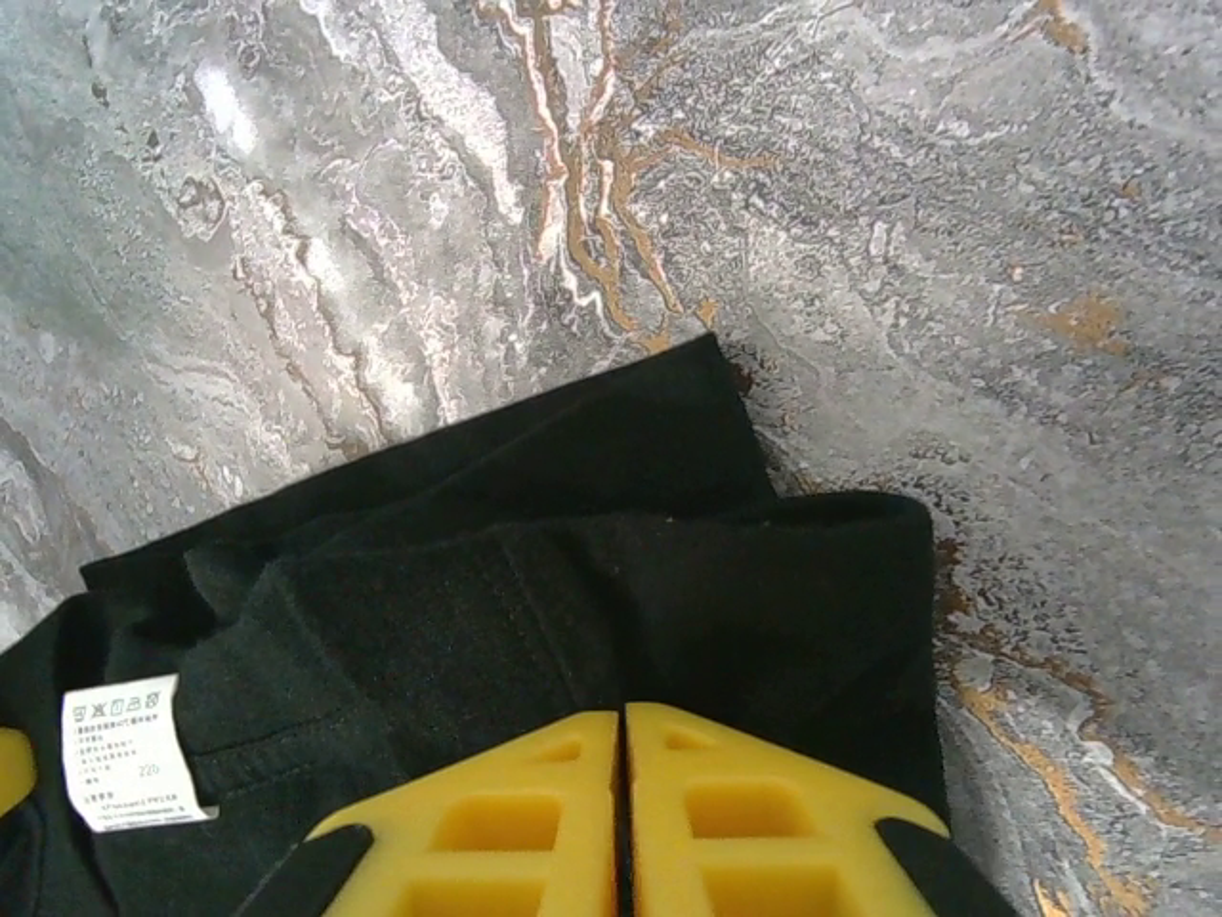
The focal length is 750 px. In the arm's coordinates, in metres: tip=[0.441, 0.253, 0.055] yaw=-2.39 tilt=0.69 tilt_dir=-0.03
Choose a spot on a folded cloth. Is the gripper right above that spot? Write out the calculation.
Folded cloth: at (571, 554)
Spot straight below the gripper: (659, 718)
Gap right in the image ~ -0.013 m
Gap up in the image ~ 0.022 m
Image right, in the arm's axes = (cos(yaw), sin(yaw)) = (cos(-2.39), sin(-2.39)) = (-0.731, -0.683)
Image up, in the arm's axes = (-sin(yaw), cos(yaw)) = (0.683, -0.731)
Move = gap right * image right + gap up * image up = -0.013 * (-0.731, -0.683) + 0.022 * (0.683, -0.731) = (0.025, -0.007) m
Goal = tip + move = (0.441, 0.253) + (0.025, -0.007) = (0.466, 0.246) m
Distance to move = sqrt(0.025**2 + (-0.007)**2) = 0.026 m
Lined up (within 0.02 m)? 0.026 >= 0.02, so no
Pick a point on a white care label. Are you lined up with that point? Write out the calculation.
White care label: at (130, 751)
Spot straight below the gripper: (659, 718)
Gap right in the image ~ -0.095 m
Gap up in the image ~ -0.014 m
Image right, in the arm's axes = (cos(yaw), sin(yaw)) = (cos(-2.39), sin(-2.39)) = (-0.731, -0.683)
Image up, in the arm's axes = (-sin(yaw), cos(yaw)) = (0.683, -0.731)
Move = gap right * image right + gap up * image up = -0.095 * (-0.731, -0.683) + (-0.014) * (0.683, -0.731) = (0.060, 0.075) m
Goal = tip + move = (0.441, 0.253) + (0.060, 0.075) = (0.501, 0.328) m
Distance to move = sqrt(0.060**2 + 0.075**2) = 0.096 m
Lined up (within 0.02 m)? 0.096 >= 0.02, so no
